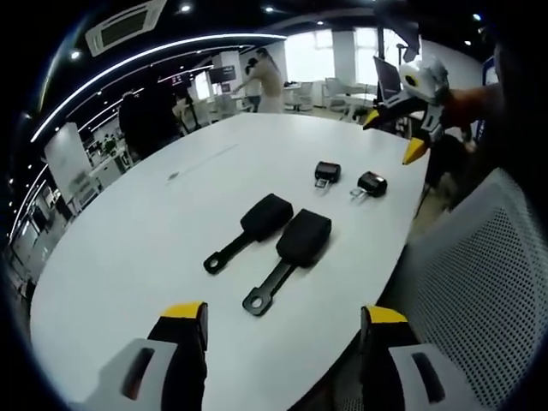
**Question:** camera to the spot at column 349, row 112 distance pls
Roughly is fine.
**Answer:** 229 centimetres

**Question:** how far away is the spot at column 390, row 247 from the spot at column 324, row 301
Roughly is fine.
**Answer:** 13 centimetres

**Question:** Which is nearer to us in this shot, the spot at column 214, row 354 or the spot at column 276, row 255?
**Answer:** the spot at column 214, row 354

**Question:** Is the spot at column 324, row 301 located more distant from the camera compared to the spot at column 223, row 166?
**Answer:** no

**Question:** For this image, determine the depth of the spot at column 419, row 162. Roughly is fine.
**Answer:** 41 centimetres

**Question:** At what distance from the camera does the spot at column 390, row 247 appear? Roughly is fine.
**Answer:** 24 centimetres

